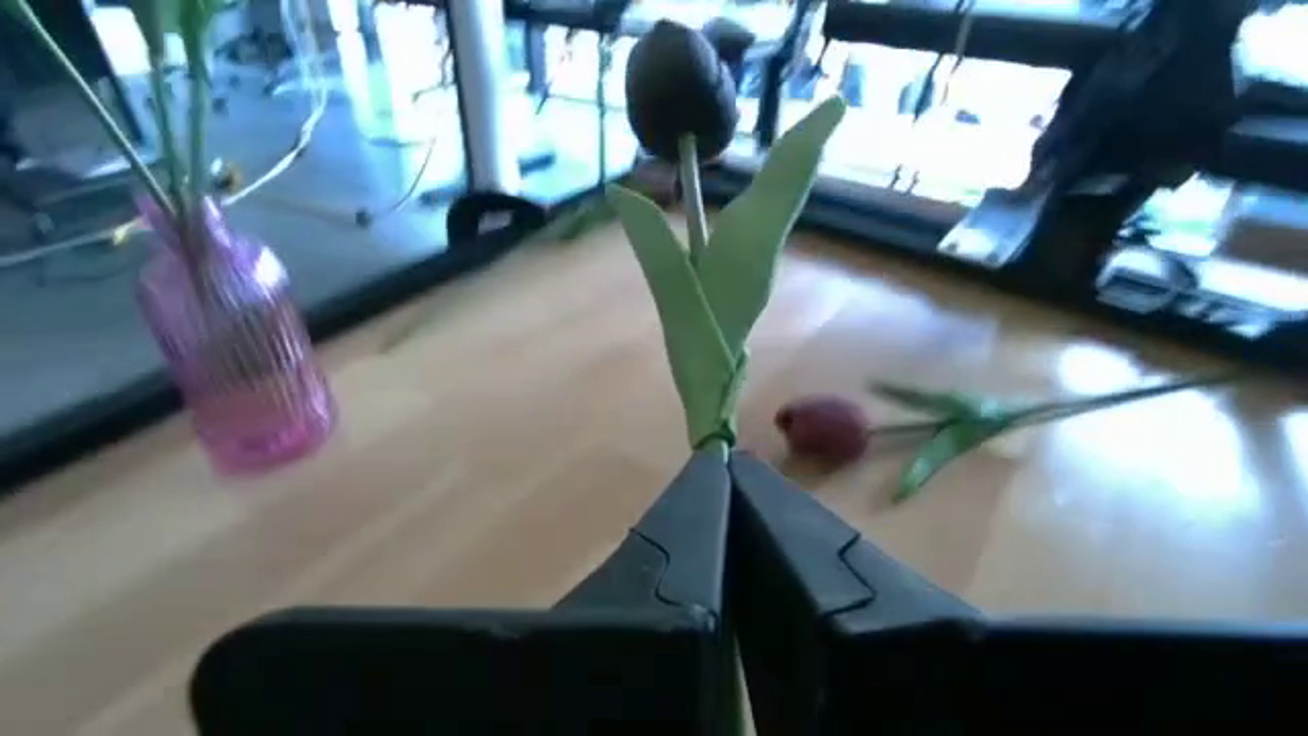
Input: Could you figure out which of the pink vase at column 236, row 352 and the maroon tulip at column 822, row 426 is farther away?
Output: The maroon tulip
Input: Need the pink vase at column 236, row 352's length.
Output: 4.6 inches
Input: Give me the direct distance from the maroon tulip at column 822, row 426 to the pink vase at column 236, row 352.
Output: 10.8 inches
